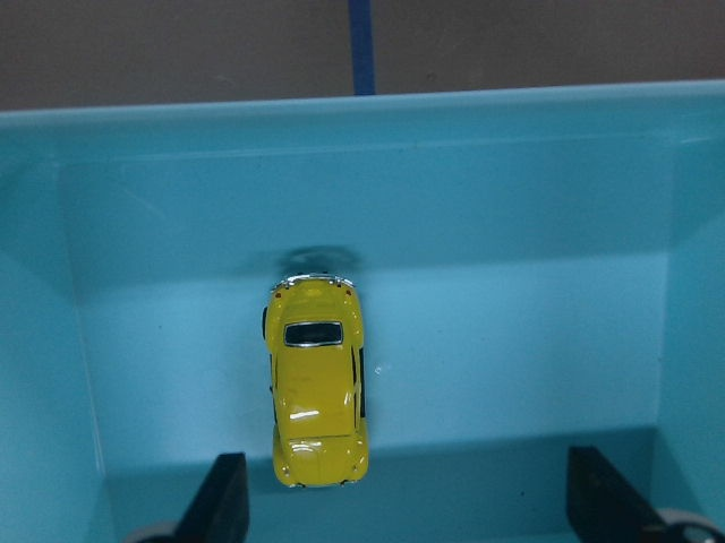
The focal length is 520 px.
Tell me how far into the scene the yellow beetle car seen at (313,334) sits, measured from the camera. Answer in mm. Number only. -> 224
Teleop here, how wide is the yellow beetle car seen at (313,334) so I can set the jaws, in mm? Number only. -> 40
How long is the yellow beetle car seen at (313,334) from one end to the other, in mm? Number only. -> 100
